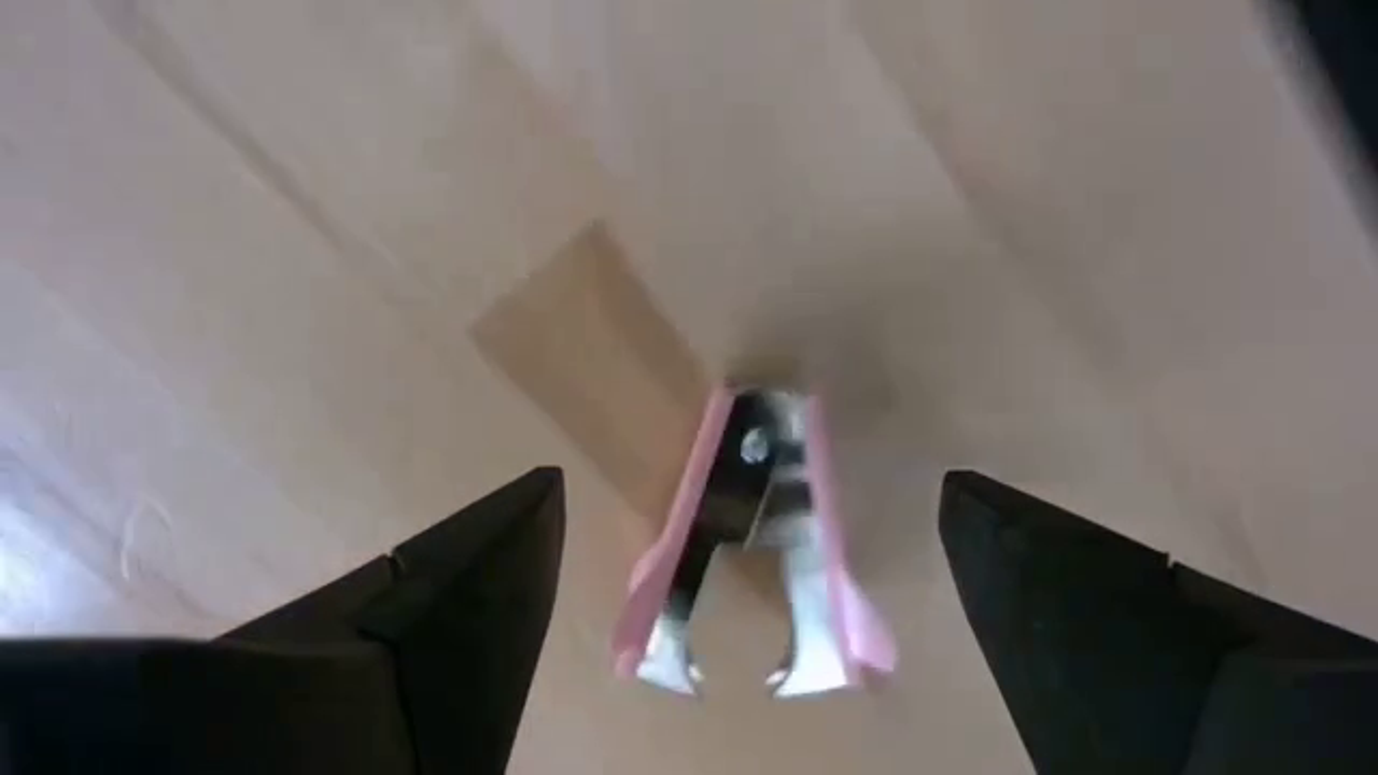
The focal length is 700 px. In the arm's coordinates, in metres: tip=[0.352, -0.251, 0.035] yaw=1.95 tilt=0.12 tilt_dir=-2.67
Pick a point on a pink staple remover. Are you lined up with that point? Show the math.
Pink staple remover: pixel (758, 496)
Spot straight below the gripper: (754, 491)
Error right in the image ≈ 0.001 m
Error up in the image ≈ 0.000 m
Image right, in the arm's axes = (cos(yaw), sin(yaw)) = (cos(1.95), sin(1.95)) = (-0.370, 0.929)
Image up, in the arm's axes = (-sin(yaw), cos(yaw)) = (-0.929, -0.370)
Move = error right * image right + error up * image up = 0.001 * (-0.370, 0.929) + 0.000 * (-0.929, -0.370) = (0.000, 0.001) m
New position = tip + move = (0.352, -0.251) + (0.000, 0.001) = (0.352, -0.250) m
Distance to move = sqrt(0.000^2 + 0.001^2) = 0.001 m
Lined up (within 0.02 m)? 0.001 < 0.02, so yes
